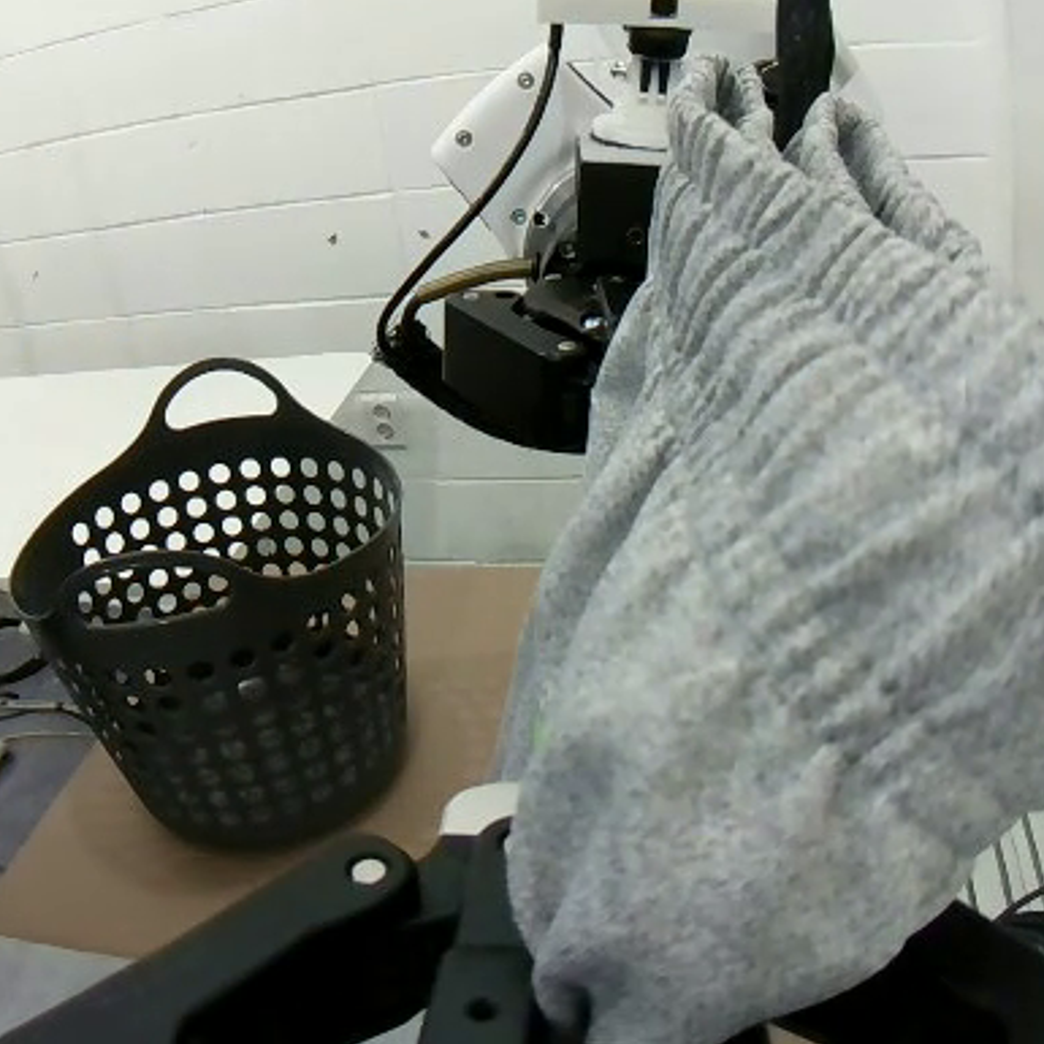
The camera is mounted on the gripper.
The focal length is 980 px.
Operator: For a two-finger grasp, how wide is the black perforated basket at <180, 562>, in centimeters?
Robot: About 27.7 centimeters
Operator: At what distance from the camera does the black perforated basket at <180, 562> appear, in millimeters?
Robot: About 641 millimeters
